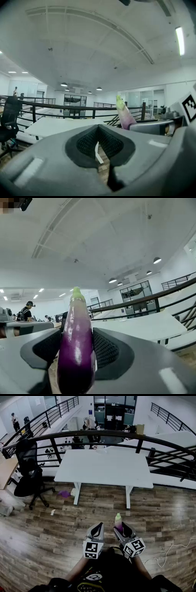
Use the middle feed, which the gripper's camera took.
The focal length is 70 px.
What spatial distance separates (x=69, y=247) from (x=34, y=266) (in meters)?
1.64

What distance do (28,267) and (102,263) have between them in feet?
13.70

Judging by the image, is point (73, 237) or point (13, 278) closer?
point (13, 278)

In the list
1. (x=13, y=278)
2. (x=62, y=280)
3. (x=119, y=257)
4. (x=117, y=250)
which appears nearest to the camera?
(x=13, y=278)

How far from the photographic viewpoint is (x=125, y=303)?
1266mm

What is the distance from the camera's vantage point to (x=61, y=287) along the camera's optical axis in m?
2.87

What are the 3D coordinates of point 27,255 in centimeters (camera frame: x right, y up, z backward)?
(-248.9, 157.7, -147.6)

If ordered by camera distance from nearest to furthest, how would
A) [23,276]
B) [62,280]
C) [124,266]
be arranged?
[23,276], [62,280], [124,266]

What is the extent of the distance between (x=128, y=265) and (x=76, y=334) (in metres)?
6.74

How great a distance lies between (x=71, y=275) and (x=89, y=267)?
156.0cm

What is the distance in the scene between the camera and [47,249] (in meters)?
1.91

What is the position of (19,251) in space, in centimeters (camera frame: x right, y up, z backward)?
(-257.6, 162.8, -117.0)

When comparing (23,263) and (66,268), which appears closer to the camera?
(23,263)

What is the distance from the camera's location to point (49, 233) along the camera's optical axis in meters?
1.35

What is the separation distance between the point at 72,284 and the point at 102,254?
240.6 cm

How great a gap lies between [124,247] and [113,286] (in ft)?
13.63

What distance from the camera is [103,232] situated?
2.36 meters

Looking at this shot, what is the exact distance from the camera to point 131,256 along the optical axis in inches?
181.64

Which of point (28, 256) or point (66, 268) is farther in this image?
point (66, 268)

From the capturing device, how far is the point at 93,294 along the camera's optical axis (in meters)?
6.11

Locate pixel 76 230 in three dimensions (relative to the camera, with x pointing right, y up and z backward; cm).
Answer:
(-59.0, 236.3, -187.8)

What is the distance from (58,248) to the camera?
217.5 cm

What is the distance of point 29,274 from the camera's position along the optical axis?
1.62m
